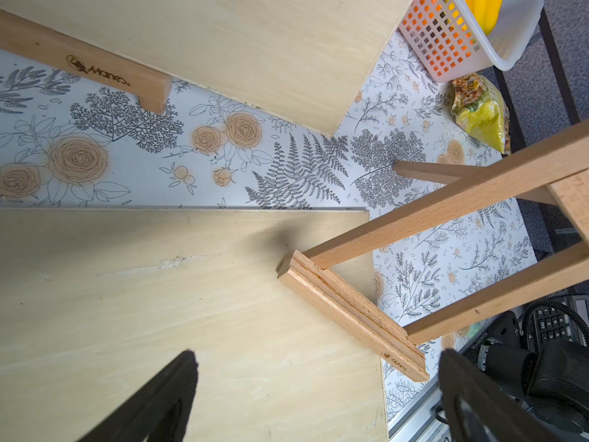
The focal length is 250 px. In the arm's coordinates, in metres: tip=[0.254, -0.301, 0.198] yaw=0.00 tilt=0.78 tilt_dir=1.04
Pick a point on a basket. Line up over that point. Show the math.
Basket: at (445, 35)
Where the gripper would land: (237, 305)
Gap right in the picture ≈ 0.264 m
Gap up in the picture ≈ 0.345 m
Picture right, in the arm's axes = (cos(yaw), sin(yaw)) = (cos(0.00), sin(0.00)) = (1.000, 0.000)
Picture up, in the arm's axes = (-sin(yaw), cos(yaw)) = (0.000, 1.000)
Move = gap right × picture right + gap up × picture up = 0.264 × (1.000, 0.000) + 0.345 × (0.000, 1.000) = (0.264, 0.345) m
Goal = tip + move = (0.254, -0.301) + (0.264, 0.345) = (0.518, 0.044) m
Distance to move = √(0.264² + 0.345²) = 0.434 m
Lined up before the move (within 0.02 m)? 0.434 ≥ 0.02, so no
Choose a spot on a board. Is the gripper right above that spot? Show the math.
Board: at (91, 292)
Where the gripper would land: (237, 305)
Gap right in the picture ≈ -0.117 m
Gap up in the picture ≈ 0.017 m
Picture right, in the arm's axes = (cos(yaw), sin(yaw)) = (cos(0.00), sin(0.00)) = (1.000, 0.000)
Picture up, in the arm's axes = (-sin(yaw), cos(yaw)) = (0.000, 1.000)
Move = gap right × picture right + gap up × picture up = -0.117 × (1.000, 0.000) + 0.017 × (0.000, 1.000) = (-0.117, 0.017) m
Goal = tip + move = (0.254, -0.301) + (-0.117, 0.017) = (0.137, -0.284) m
Distance to move = √((-0.117)² + 0.017²) = 0.118 m
Lined up (within 0.02 m)? 0.118 ≥ 0.02, so no
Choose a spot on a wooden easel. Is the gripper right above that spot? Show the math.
Wooden easel: at (548, 174)
Where the gripper would land: (237, 305)
Gap right in the picture ≈ 0.129 m
Gap up in the picture ≈ 0.080 m
Picture right, in the arm's axes = (cos(yaw), sin(yaw)) = (cos(0.00), sin(0.00)) = (1.000, 0.000)
Picture up, in the arm's axes = (-sin(yaw), cos(yaw)) = (0.000, 1.000)
Move = gap right × picture right + gap up × picture up = 0.129 × (1.000, 0.000) + 0.080 × (0.000, 1.000) = (0.129, 0.080) m
Goal = tip + move = (0.254, -0.301) + (0.129, 0.080) = (0.383, -0.221) m
Distance to move = √(0.129² + 0.080²) = 0.152 m
Lined up (within 0.02 m)? 0.152 ≥ 0.02, so no
